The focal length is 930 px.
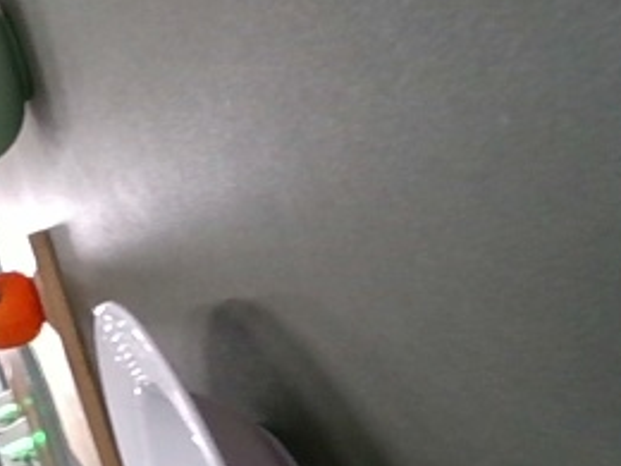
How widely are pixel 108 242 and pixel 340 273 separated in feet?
0.915

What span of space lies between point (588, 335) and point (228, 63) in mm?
126

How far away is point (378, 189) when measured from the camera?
184mm

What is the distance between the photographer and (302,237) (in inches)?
9.01

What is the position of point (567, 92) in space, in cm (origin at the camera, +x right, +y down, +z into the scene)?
(3.3, -1.9, 12.7)

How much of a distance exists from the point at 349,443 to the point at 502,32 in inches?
5.43

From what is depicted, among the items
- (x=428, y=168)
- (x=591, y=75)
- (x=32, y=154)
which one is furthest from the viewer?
(x=32, y=154)

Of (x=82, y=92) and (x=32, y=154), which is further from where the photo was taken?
(x=32, y=154)

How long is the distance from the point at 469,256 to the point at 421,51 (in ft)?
0.117

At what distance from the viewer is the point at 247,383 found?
12.39 inches

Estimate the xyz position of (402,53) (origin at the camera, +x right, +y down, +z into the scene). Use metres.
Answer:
(0.015, -0.030, 0.159)

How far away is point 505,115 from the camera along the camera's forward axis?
0.140m

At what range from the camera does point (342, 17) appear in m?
0.174

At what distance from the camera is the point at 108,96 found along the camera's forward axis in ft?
1.212

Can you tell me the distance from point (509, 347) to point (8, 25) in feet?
1.585

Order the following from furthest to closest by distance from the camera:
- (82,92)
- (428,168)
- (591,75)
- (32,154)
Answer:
(32,154), (82,92), (428,168), (591,75)

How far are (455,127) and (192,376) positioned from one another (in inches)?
10.24

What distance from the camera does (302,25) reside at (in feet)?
0.625

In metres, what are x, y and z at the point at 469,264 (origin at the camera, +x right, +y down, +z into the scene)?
(0.026, 0.005, 0.163)

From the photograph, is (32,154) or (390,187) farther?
(32,154)

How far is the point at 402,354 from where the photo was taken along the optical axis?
0.198m

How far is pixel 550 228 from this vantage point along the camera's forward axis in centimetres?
14.0
